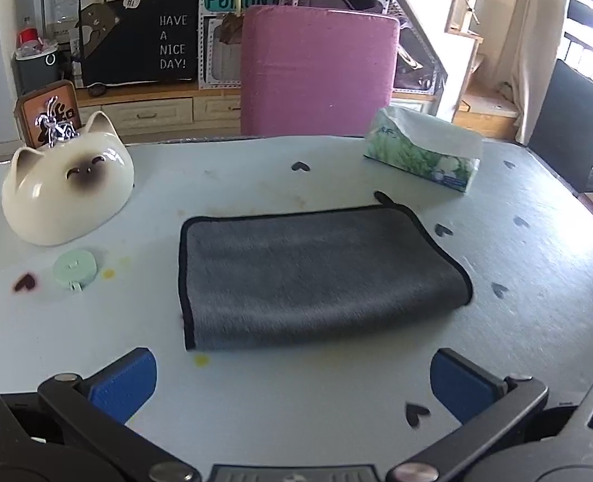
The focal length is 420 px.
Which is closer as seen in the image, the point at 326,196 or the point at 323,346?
the point at 323,346

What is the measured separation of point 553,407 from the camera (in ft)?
0.264

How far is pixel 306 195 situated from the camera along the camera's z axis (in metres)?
0.550

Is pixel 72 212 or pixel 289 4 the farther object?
pixel 289 4

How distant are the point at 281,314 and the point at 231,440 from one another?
12.2 cm

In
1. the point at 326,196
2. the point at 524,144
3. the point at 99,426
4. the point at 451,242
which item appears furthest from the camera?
the point at 524,144

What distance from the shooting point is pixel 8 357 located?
1.026ft

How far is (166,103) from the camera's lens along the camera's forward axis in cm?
194.8

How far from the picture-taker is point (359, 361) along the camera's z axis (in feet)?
1.206

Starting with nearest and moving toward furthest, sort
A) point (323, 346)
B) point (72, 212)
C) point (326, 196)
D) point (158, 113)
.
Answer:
point (323, 346), point (72, 212), point (326, 196), point (158, 113)

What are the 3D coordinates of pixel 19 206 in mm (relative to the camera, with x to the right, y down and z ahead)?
(-305, -41, 383)

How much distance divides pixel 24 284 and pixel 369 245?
392 millimetres

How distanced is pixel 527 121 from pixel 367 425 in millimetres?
2832

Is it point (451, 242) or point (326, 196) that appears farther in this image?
point (326, 196)

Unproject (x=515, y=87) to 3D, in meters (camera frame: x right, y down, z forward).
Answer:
(1.559, -1.104, 2.524)

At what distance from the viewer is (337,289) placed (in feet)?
1.377

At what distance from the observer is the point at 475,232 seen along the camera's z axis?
537 millimetres

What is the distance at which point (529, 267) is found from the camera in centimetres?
49.6

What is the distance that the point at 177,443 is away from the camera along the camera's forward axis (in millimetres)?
289

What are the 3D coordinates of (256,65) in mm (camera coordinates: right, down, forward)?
(-174, -764, 1693)

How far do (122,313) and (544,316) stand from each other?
1.557 feet

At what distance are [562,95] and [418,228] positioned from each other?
4.789 feet

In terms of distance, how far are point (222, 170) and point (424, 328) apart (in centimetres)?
34.5
